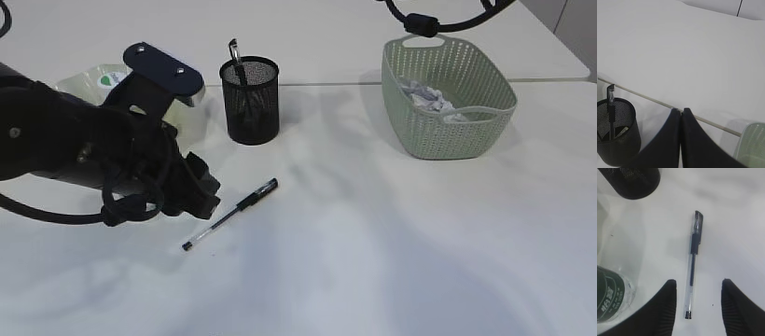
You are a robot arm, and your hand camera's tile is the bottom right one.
Q1. what's the forward distance to the pen located at (693, 262) from the fingertips along the tool axis
A) 442 millimeters
B) 55 millimeters
C) 221 millimeters
D) 110 millimeters
A1. D

Q2. My fingers vs the pen located at (693, 262): how far apart, left to right?
A2. 7 millimeters to the left

